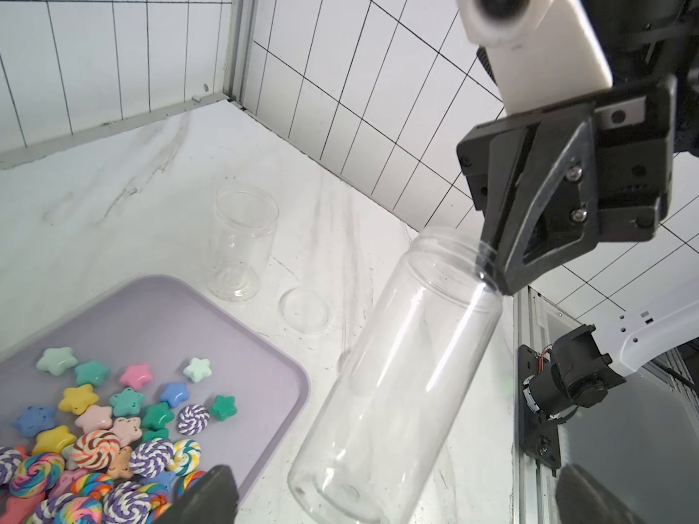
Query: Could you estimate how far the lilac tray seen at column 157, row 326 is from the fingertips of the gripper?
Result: ~34.2 centimetres
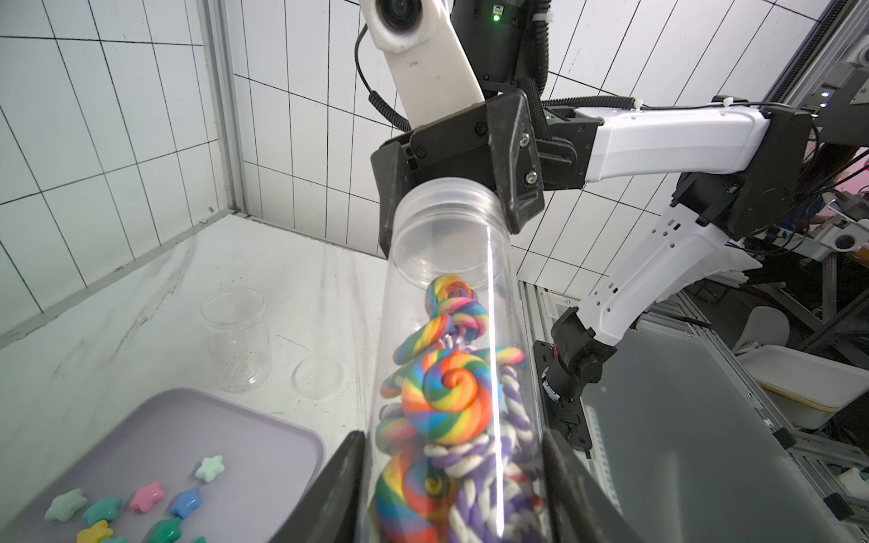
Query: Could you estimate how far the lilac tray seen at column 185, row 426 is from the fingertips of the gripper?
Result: ~41.3 centimetres
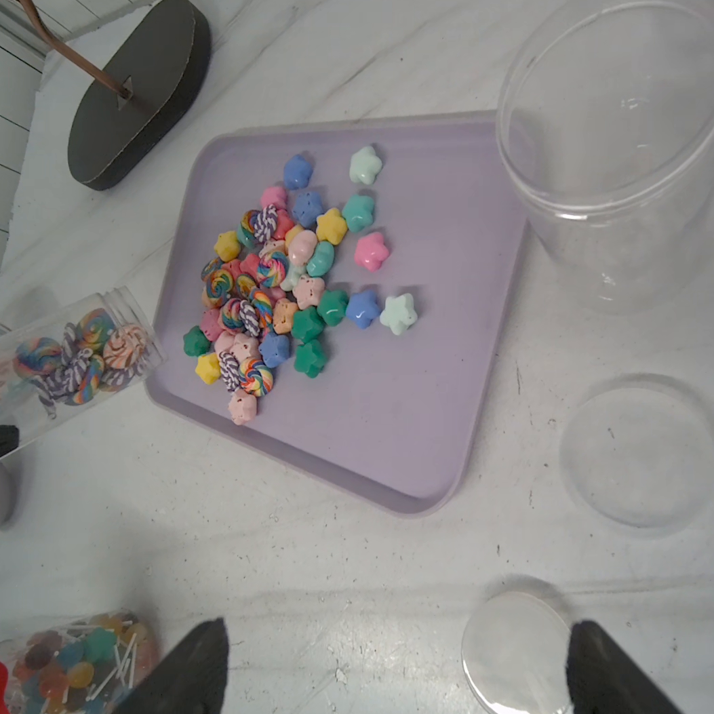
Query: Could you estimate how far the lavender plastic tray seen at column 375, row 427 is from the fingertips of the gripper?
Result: ~19.6 centimetres
